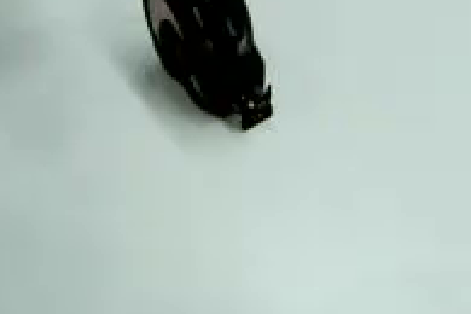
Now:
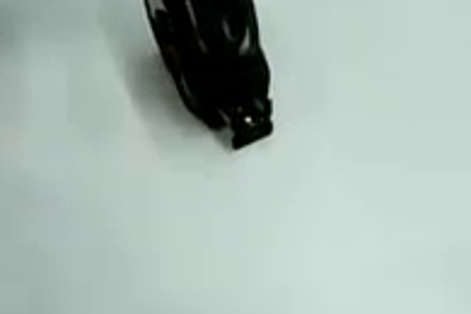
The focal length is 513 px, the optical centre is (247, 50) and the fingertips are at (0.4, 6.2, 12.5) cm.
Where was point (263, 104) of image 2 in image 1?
[263, 90]
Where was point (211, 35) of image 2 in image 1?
[217, 34]
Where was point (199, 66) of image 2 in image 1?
[206, 63]
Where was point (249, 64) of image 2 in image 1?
[247, 59]
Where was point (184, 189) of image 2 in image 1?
[206, 168]
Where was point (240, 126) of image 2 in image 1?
[245, 111]
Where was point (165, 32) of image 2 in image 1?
[171, 39]
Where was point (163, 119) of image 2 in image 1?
[174, 114]
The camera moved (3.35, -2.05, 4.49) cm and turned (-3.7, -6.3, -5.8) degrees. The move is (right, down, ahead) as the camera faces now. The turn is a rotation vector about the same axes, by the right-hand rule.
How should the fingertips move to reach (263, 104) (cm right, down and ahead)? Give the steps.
Same point in image 1: (263, 90)
Lens distortion: small
Without the rotation = (263, 90) rotated by (3.7, 6.3, 5.8) degrees = (317, 61)
Shift in x = 317 - 263 = 54 px
Pixels from centre = 317 - 247 = 70 px
Depth = (focal length * move right - pixels from centre * move ahead) / shift = (513 * 3.35 - 70 * 4.49) / 54 = (1718.55 - 314.3) / 54 = 1404.25 / 54 = 26.0 cm
Right of the camera = (x - centre x) * depth / focal length = (263 - 247) * 26.0 / 513 = 0.8 cm
Down from the camera = (y - centre y) * depth / focal length = (104 - 50) * 26.0 / 513 = 2.7 cm
Offset = (right, down, depth) - fingertips = (0.8, 2.7, 26.0) - (0.4, 6.2, 12.5) = (0.4, -3.5, 13.5) cm
Is that point where the fingertips would close? no
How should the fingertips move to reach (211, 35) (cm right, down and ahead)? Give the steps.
Same point in image 1: (217, 34)
Lens distortion: small
Without the rotation = (217, 34) rotated by (3.7, 6.3, 5.8) degrees = (277, 1)
Shift in x = 277 - 211 = 66 px
Pixels from centre = 277 - 247 = 30 px
Depth = (focal length * move right - pixels from centre * move ahead) / shift = (513 * 3.35 - 30 * 4.49) / 66 = (1718.55 - 134.7) / 66 = 1583.85 / 66 = 24.0 cm
Right of the camera = (x - centre x) * depth / focal length = (211 - 247) * 24.0 / 513 = -1.7 cm
Down from the camera = (y - centre y) * depth / focal length = (35 - 50) * 24.0 / 513 = -0.7 cm
Offset = (right, down, depth) - fingertips = (-1.7, -0.7, 24.0) - (0.4, 6.2, 12.5) = (-2.1, -6.9, 11.5) cm
Is that point where the fingertips would close? no
